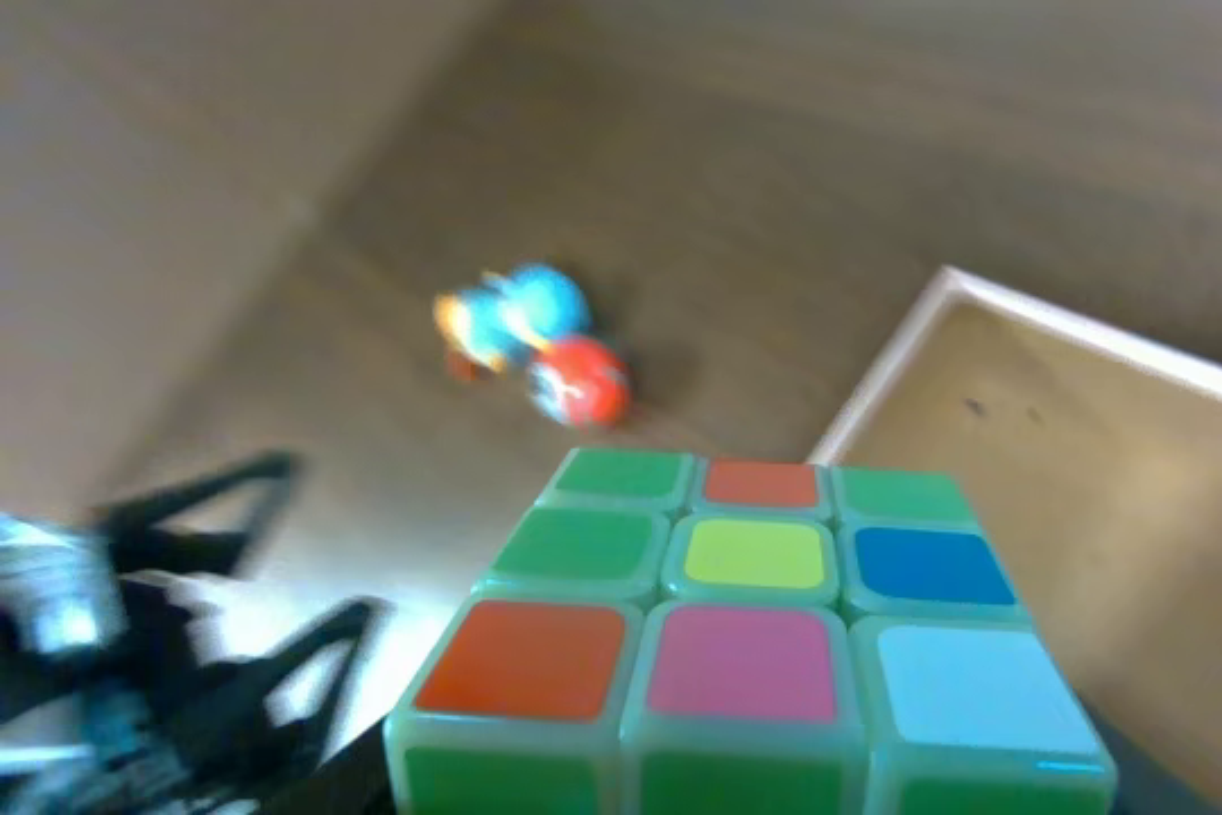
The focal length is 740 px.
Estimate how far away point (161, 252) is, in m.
0.749
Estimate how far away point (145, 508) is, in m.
0.313
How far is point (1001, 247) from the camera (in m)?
0.431
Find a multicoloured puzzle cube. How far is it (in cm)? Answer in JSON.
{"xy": [650, 680], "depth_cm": 6.2}
